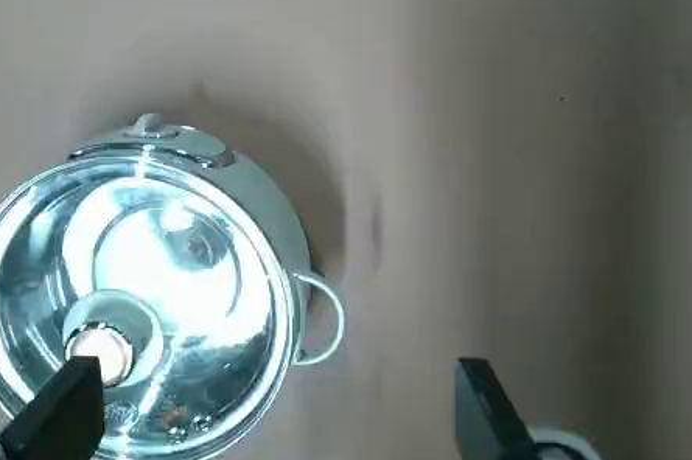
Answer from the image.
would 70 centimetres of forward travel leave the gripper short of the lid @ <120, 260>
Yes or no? No
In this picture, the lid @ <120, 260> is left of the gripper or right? Left for the lid @ <120, 260>.
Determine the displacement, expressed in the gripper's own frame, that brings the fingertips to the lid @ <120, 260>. It's 17.3 centimetres to the left, 7.7 centimetres down and 37.5 centimetres forward.
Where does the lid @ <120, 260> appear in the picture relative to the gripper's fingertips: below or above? In the picture, the lid @ <120, 260> is above the gripper's fingertips.
